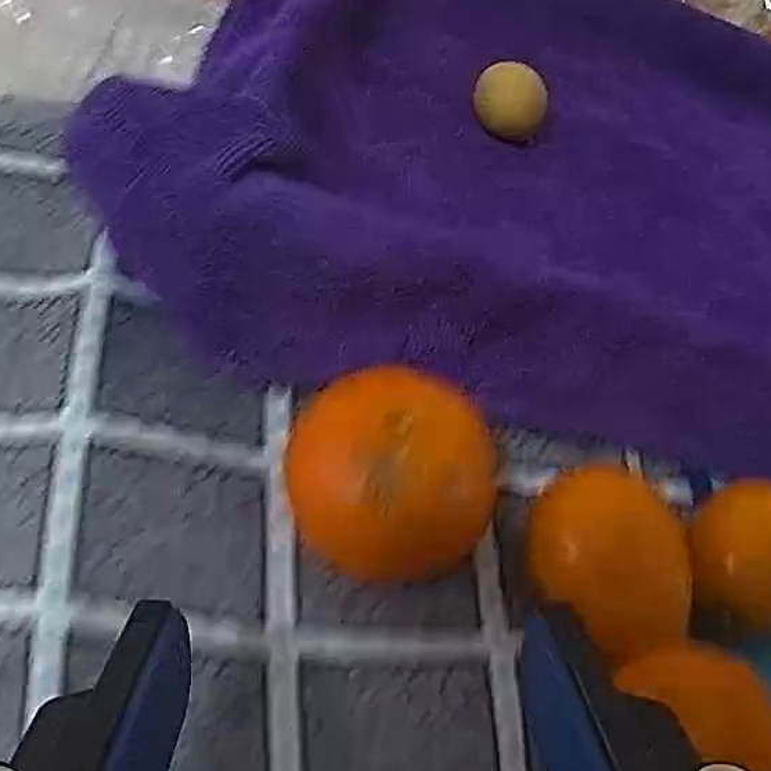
**Going by the photo, to move the purple terry cloth seen at (696, 273) to where the large orange seen at (388, 460) is, would you go right or left?**
left

**Is the large orange seen at (388, 460) over 6cm across?**
no

**The purple terry cloth seen at (696, 273) is fixed. To meet it, should the big orange seen at (757, 547) go farther from the camera or closer to the camera? Reply with one of those two words.**
farther

**The small yellow-green fruit seen at (511, 92) is fixed in place; which horizontal direction should the big orange seen at (757, 547) be shifted to reach it?**
left

